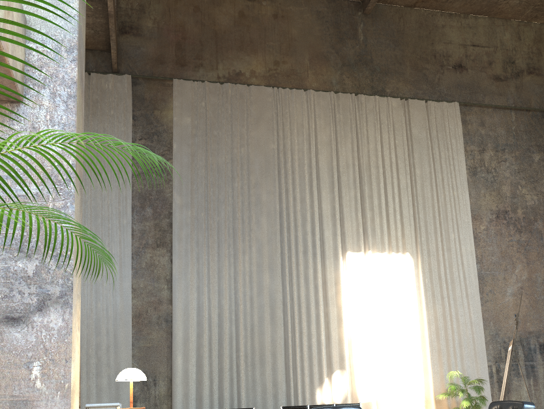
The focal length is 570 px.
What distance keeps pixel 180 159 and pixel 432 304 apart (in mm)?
7086

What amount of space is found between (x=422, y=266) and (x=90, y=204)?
8.11 m

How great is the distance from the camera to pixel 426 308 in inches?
547

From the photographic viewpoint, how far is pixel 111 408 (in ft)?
23.0

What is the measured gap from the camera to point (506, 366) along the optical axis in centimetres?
661

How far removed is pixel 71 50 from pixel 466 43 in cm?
1458

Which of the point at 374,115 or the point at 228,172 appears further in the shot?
the point at 374,115

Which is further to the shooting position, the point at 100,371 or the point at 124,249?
the point at 124,249

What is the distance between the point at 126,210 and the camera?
13.1 metres

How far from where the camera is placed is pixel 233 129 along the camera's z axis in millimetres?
14376

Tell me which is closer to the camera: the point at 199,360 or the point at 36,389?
the point at 36,389

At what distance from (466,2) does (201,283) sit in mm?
10888

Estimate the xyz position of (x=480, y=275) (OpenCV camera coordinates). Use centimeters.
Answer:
(542, 183, 1483)

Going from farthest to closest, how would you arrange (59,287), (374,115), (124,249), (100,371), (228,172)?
1. (374,115)
2. (228,172)
3. (124,249)
4. (100,371)
5. (59,287)

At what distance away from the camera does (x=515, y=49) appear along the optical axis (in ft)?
57.3

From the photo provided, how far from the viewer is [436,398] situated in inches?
525

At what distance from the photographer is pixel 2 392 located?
12.7 ft

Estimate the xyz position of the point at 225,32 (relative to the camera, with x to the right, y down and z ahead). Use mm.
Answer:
(-1188, -4306, 15428)

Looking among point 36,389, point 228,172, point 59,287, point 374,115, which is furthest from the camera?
point 374,115

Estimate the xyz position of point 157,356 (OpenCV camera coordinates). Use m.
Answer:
(-2.54, 3.33, 12.34)

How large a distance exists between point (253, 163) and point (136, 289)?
4.13m

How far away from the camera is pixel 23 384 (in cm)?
391

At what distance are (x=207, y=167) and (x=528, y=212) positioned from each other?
28.9ft
